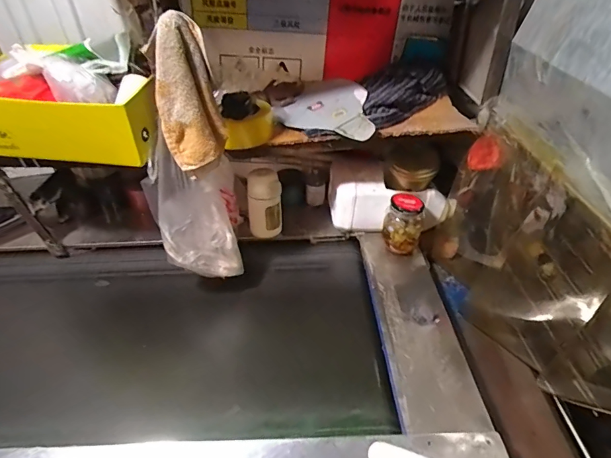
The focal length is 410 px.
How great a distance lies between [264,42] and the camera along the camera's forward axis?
0.915 meters

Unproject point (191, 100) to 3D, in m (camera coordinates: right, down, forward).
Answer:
(-0.175, -0.196, 0.630)

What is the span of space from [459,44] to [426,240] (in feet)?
1.405

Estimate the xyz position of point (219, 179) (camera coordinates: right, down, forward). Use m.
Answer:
(-0.172, -0.099, 0.828)

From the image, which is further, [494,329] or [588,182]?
[494,329]

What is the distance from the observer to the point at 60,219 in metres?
1.024

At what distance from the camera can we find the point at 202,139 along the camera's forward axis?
63.9cm

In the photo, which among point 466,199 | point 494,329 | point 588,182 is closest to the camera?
point 588,182

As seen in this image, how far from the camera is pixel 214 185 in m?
0.838

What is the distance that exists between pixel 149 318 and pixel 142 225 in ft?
0.793

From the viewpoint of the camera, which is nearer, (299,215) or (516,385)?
(516,385)

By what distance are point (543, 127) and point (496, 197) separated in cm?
18.6

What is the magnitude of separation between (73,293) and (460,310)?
83.1 cm

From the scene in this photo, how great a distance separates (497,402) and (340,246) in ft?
1.453

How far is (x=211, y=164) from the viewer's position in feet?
2.251

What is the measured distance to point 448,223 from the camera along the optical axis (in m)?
0.941

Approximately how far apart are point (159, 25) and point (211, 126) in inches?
6.14

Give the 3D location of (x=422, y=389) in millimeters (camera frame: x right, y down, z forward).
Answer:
(185, 255, 653)

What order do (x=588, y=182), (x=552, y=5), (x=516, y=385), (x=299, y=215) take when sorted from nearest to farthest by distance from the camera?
(x=588, y=182), (x=552, y=5), (x=516, y=385), (x=299, y=215)

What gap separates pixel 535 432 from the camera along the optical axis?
2.125 feet

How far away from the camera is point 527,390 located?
0.702 meters

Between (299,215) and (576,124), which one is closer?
(576,124)

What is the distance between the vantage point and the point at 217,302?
87.2 centimetres
